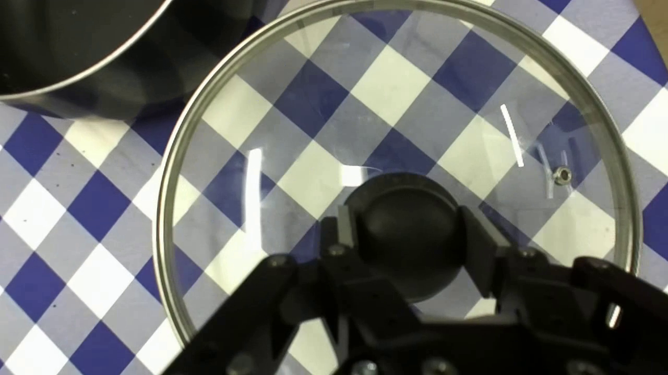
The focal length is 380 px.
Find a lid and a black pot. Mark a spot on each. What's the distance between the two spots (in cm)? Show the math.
Lid: at (372, 87), depth ≈ 28.3 cm
Black pot: at (107, 59), depth ≈ 19.4 cm
Difference in the image plane ≈ 14.3 cm
Depth difference = 28.3 − 19.4 = 8.9 cm
Total distance = √(difference in the image plane² + depth difference²) = √(14.3² + 8.9²) = 16.8 cm
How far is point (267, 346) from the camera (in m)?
0.098
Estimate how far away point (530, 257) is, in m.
0.123
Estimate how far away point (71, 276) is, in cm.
30.8
